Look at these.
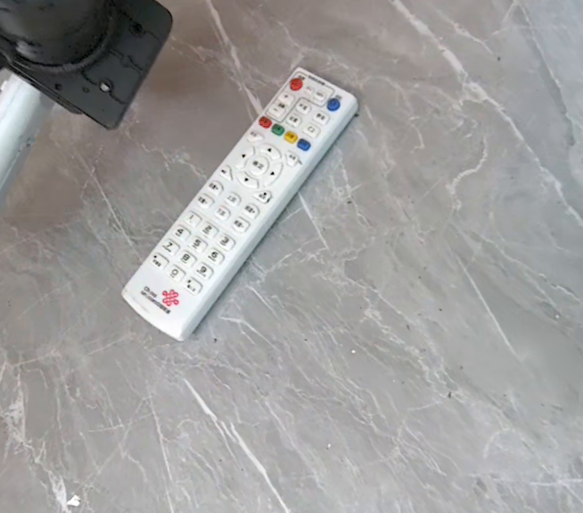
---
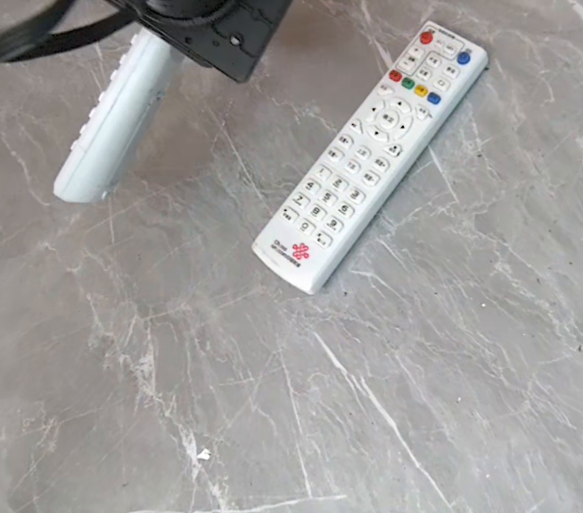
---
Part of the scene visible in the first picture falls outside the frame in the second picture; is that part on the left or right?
Right

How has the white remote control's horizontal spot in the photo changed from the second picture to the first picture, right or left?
Left

